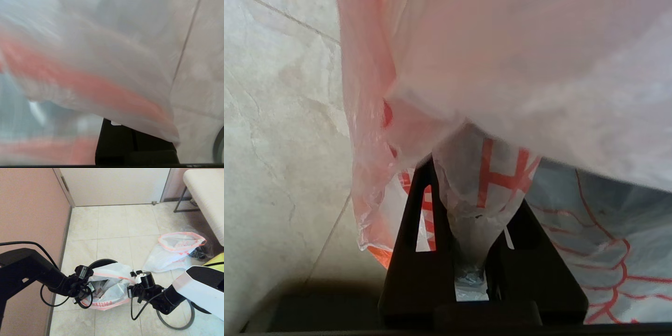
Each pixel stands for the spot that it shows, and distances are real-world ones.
Operator: Now find how far the point at (267,257) is from the point at (323,85).
Robot: Around 338 millimeters.
Operator: Is the point at (333,168) more remote from the camera than the point at (321,295)? Return a boolean.
Robot: False
Operator: what depth is the point at (323,85) at
Robot: Somewhere near 345 millimeters.
Operator: Would you say the point at (305,256) or the point at (256,38) is farther from the camera?
Robot: The point at (305,256), by depth.
Operator: Estimate, in the real 3D scene, the distance from the point at (305,256) to the point at (256,38).
Robot: Best guess: 349 millimeters.
Operator: Estimate how far from the lens the point at (267,257) is.
Robot: The depth is 499 millimeters.
Operator: What distance separates the point at (321,295) from the point at (333,168)?
Robot: 249 millimeters or so.
Operator: Give me the depth of the point at (236,255).
Robot: I'd estimate 494 millimeters.
